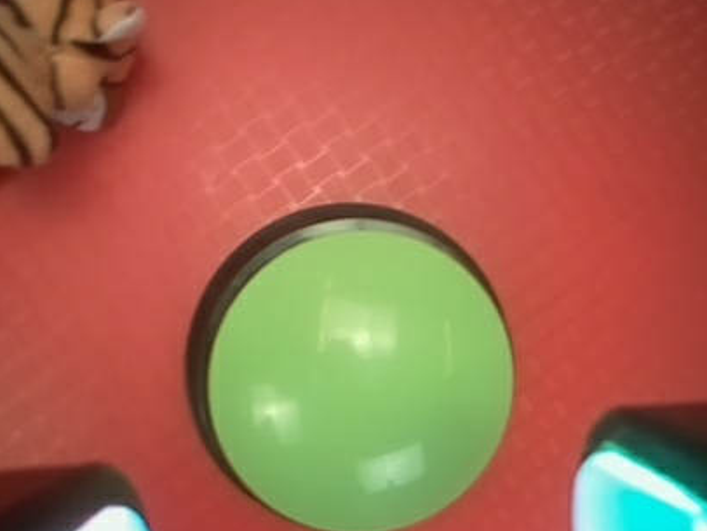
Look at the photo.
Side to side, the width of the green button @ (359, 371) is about 7 centimetres.
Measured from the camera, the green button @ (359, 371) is 13 centimetres away.
